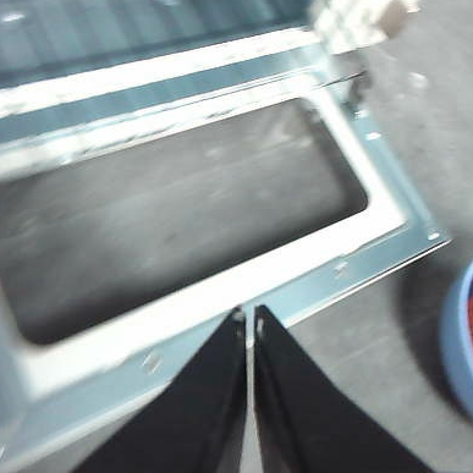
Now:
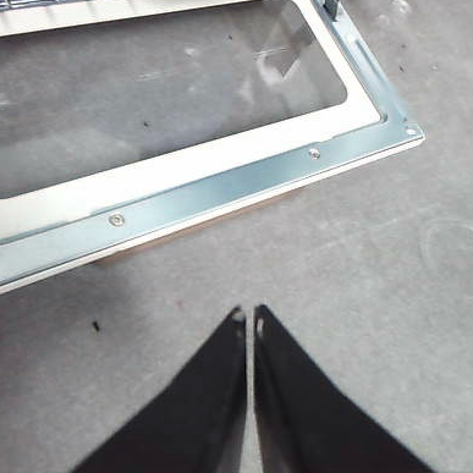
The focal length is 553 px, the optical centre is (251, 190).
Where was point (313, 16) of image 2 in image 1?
[333, 115]
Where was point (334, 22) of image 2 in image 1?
[354, 120]
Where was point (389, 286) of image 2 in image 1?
[416, 393]
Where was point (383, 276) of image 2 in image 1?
[410, 382]
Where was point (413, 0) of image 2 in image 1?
[429, 72]
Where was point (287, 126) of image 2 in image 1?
[314, 239]
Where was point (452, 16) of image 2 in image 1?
[469, 87]
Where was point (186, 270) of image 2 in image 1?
hidden
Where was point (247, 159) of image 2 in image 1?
[275, 282]
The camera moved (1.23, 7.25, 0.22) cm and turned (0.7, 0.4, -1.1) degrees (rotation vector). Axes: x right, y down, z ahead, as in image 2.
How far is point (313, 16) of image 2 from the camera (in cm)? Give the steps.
Same point in image 1: (333, 115)
Lens distortion: small
Without the rotation = (333, 115) rotated by (-0.7, -0.4, 1.1) degrees = (330, 123)
Shift in y = 123 - 16 = 107 px
Pixels from centre = 123 - 190 = -67 px
Depth = (focal length × move down - pixels from centre × move ahead) / shift = (553 × 7.25 - (-67) × 0.22) / 107 = (4009.25 - (-14.74)) / 107 = 4023.99 / 107 = 37.6 cm
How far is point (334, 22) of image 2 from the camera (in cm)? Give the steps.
Same point in image 1: (354, 120)
Lens distortion: small
Without the rotation = (354, 120) rotated by (-0.7, -0.4, 1.1) degrees = (351, 129)
Shift in y = 129 - 22 = 107 px
Pixels from centre = 129 - 190 = -61 px
Depth = (focal length × move down - pixels from centre × move ahead) / shift = (553 × 7.25 - (-61) × 0.22) / 107 = (4009.25 - (-13.42)) / 107 = 4022.67 / 107 = 37.6 cm
